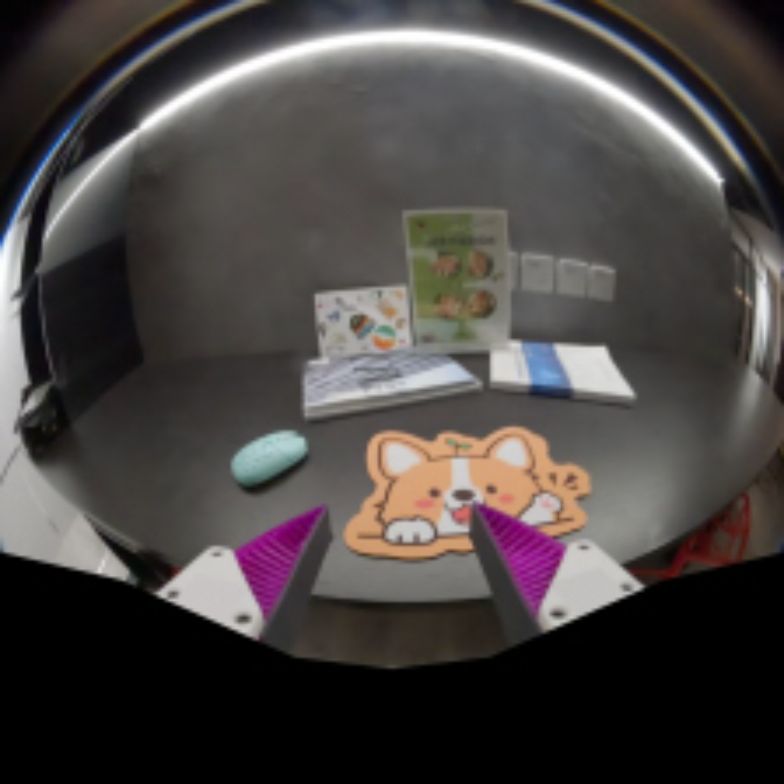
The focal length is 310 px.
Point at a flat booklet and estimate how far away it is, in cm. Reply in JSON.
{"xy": [386, 379], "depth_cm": 54.6}
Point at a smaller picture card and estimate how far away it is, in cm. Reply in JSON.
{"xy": [362, 323], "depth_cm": 67.4}
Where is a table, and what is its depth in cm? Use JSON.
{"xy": [141, 439], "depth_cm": 41.1}
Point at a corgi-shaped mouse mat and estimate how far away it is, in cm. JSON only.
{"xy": [470, 484], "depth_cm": 32.0}
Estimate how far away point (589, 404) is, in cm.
46.0
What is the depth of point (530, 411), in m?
0.454
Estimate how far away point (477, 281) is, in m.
0.588
